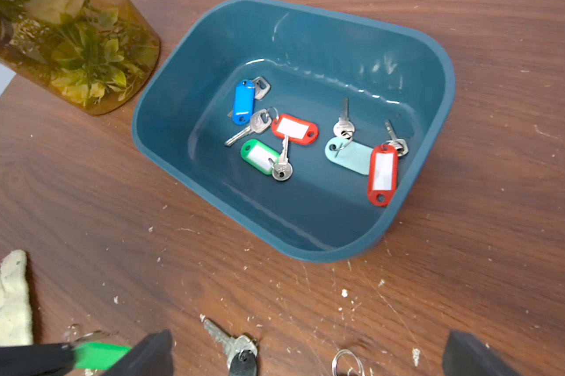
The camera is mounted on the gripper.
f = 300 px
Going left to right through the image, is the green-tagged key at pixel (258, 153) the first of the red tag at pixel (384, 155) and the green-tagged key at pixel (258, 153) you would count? yes
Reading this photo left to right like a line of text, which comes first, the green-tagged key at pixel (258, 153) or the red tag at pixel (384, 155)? the green-tagged key
